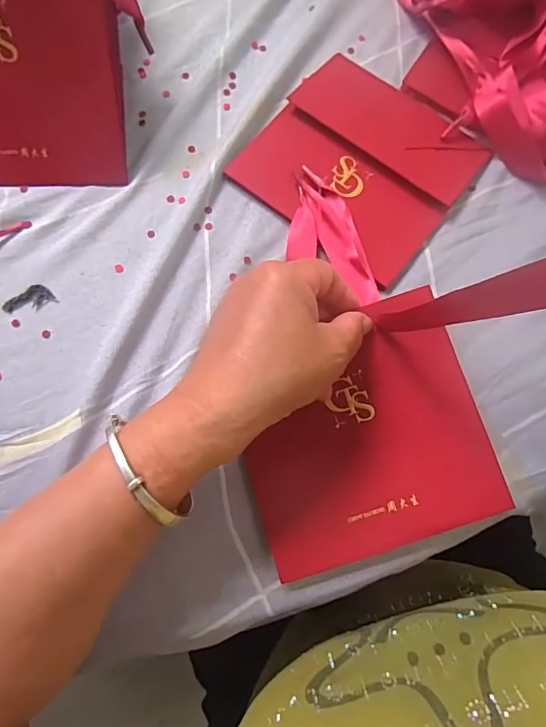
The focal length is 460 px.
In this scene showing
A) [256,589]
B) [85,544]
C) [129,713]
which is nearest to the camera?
[85,544]

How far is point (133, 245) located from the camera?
0.310 metres

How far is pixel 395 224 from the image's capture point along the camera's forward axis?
31.9 cm

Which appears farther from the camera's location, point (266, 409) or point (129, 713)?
point (129, 713)

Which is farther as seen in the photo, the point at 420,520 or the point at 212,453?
the point at 420,520

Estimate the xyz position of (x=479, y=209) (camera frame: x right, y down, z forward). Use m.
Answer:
(0.145, -0.108, 0.327)

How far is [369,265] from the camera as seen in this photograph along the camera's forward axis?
0.305 m

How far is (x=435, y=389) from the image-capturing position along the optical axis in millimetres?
277

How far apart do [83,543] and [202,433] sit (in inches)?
2.64

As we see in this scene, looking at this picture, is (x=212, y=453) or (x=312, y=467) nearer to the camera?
(x=212, y=453)

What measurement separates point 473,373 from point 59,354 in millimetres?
264

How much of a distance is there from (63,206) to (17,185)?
0.037 m

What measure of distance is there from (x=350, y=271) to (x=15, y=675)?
0.894ft

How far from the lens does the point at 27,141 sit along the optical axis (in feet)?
1.012

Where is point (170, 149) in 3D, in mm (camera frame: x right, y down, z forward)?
(-73, -153, 329)

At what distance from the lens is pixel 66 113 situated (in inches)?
11.85

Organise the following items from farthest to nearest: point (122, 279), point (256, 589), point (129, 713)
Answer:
1. point (129, 713)
2. point (122, 279)
3. point (256, 589)

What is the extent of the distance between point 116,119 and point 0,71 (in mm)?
74

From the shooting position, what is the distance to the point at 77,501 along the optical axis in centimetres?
19.7

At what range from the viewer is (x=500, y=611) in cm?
26.1

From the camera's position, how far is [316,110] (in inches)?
13.13

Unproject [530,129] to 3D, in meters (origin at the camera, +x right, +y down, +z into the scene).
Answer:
(0.174, -0.158, 0.315)

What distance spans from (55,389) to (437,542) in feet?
0.814
